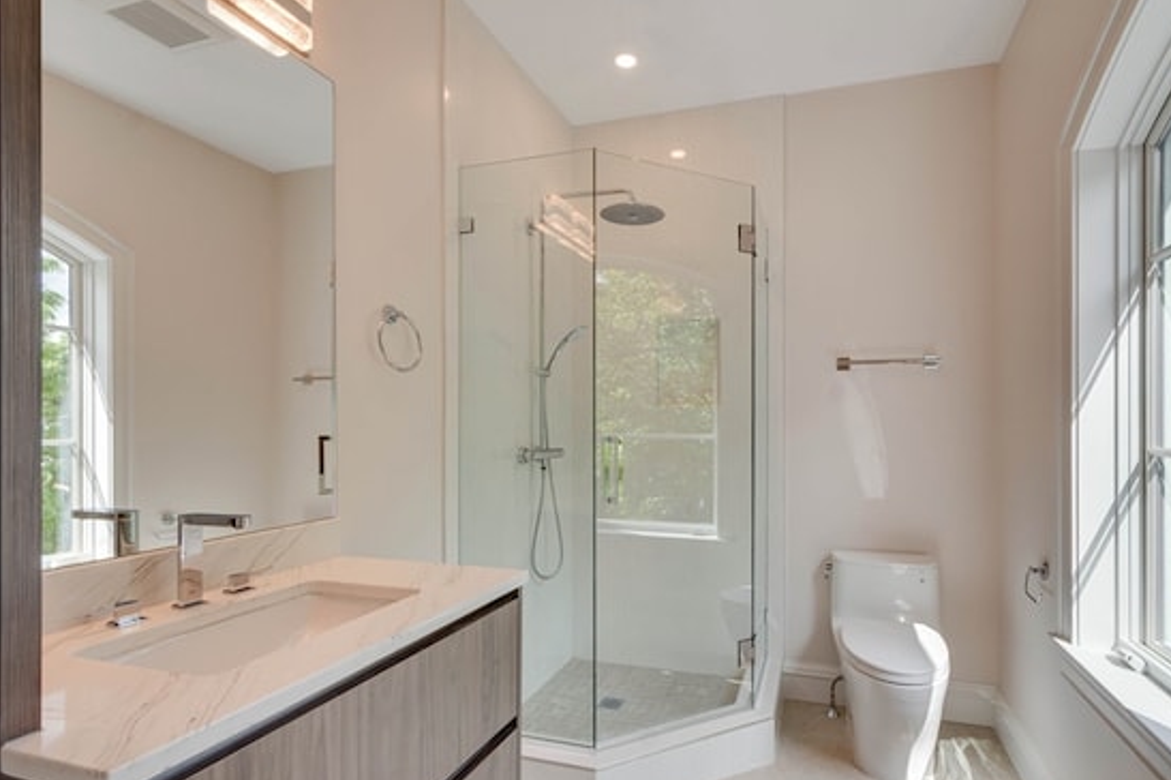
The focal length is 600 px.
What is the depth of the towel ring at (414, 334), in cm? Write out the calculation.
Edges: (398, 307), (398, 372)
True span ~ 19.9 cm
Apparent span = 372 - 307 = 65 px
Depth = focal length * true span / apparent span = 600 * 19.9 / 65 = 183.7 cm
